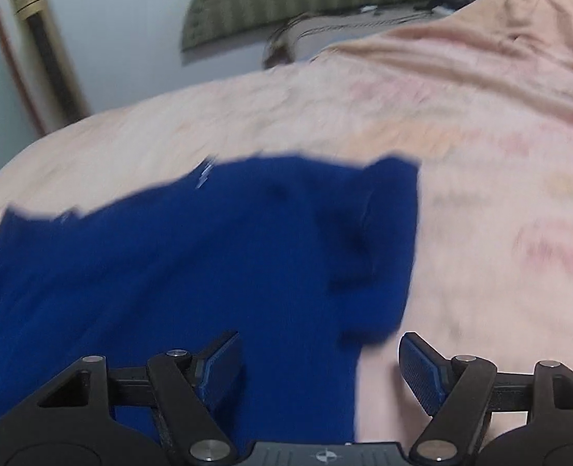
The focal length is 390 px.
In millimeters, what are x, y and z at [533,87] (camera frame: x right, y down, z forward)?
(255, -157, 324)

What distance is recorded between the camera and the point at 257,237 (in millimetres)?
258

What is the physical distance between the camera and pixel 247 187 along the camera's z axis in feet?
1.047

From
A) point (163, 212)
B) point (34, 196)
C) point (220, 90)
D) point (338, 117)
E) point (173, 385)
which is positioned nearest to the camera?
point (173, 385)

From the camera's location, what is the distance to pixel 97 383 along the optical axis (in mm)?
76

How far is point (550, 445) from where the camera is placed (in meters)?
0.047

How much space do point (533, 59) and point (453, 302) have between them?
389 millimetres

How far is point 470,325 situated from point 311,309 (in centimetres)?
8.6

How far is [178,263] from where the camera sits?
0.842 ft

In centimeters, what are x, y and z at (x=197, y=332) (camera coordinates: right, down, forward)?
(-5.1, 5.4, 20.6)

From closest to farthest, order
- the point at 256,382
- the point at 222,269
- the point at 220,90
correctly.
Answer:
the point at 256,382, the point at 222,269, the point at 220,90

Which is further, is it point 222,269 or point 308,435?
point 222,269

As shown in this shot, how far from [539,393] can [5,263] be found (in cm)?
45.0

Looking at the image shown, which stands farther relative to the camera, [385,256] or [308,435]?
[385,256]

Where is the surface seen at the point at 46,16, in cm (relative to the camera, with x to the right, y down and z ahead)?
(-86.0, -75.5, 99.8)

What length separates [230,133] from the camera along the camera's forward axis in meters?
0.447

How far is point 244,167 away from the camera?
35.4 cm

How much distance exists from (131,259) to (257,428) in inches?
6.98

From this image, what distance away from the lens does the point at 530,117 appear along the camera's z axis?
0.307 m

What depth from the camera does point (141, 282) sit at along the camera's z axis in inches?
9.85

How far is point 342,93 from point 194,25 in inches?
42.98

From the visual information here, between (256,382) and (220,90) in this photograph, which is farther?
(220,90)

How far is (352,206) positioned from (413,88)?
256 mm
